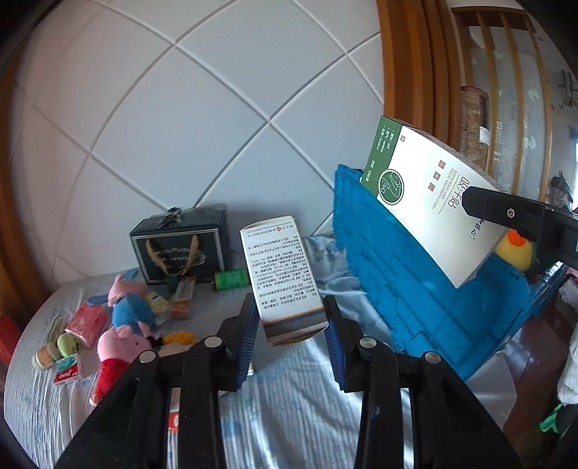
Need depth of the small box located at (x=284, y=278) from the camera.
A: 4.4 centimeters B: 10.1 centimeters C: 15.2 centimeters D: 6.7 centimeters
B: 10.1 centimeters
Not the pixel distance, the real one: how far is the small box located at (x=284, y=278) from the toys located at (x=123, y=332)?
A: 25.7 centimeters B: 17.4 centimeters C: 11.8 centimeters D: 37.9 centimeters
D: 37.9 centimeters
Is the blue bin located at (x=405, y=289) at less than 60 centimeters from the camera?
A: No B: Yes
B: Yes
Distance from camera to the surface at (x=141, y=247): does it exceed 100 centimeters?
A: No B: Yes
A: No
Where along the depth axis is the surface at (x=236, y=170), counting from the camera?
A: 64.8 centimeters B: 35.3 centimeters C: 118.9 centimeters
A: 64.8 centimeters
